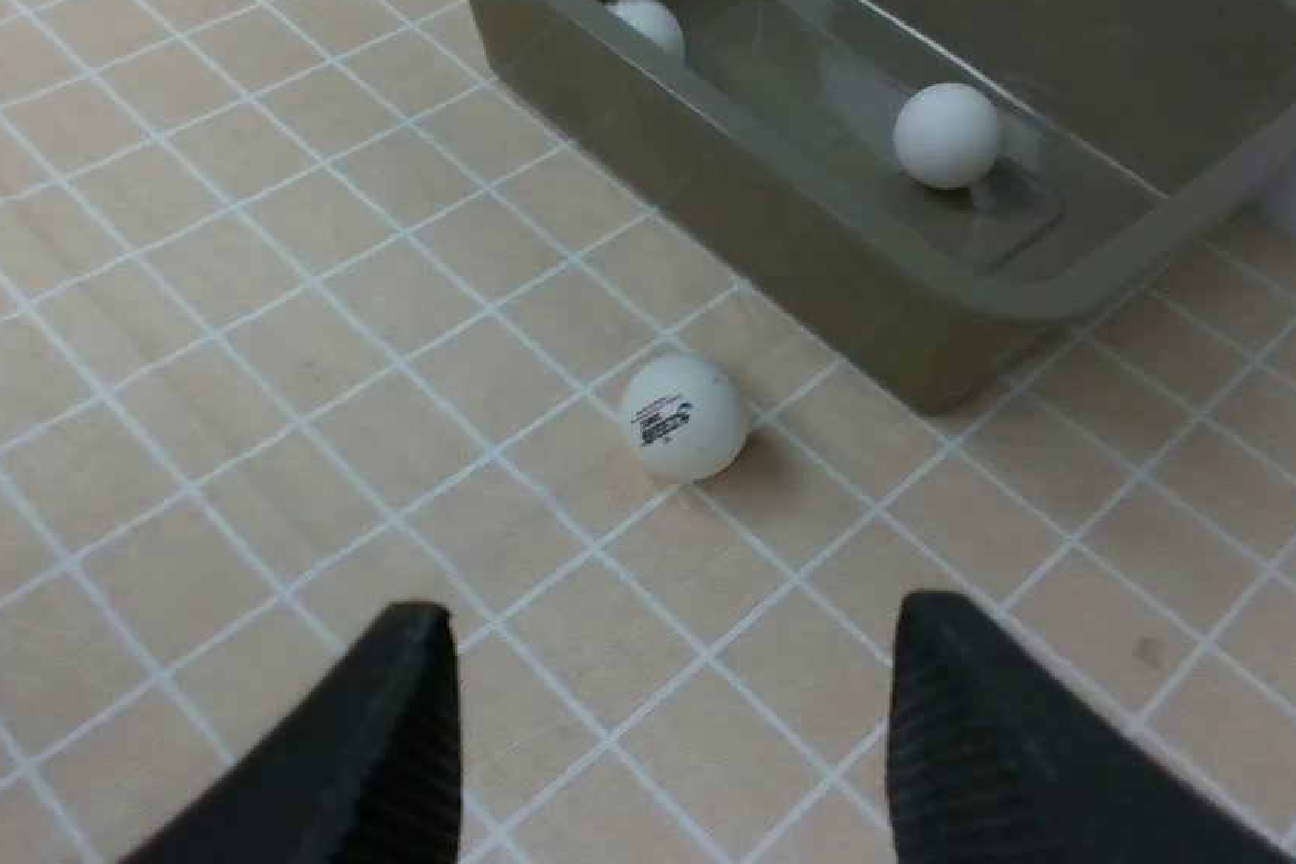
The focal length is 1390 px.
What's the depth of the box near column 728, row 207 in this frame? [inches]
I'd estimate 18.7 inches.
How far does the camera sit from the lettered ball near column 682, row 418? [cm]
I'd say 42.1 centimetres.
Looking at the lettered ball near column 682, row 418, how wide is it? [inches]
1.4 inches, roughly.
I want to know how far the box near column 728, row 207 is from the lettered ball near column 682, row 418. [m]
0.090 metres
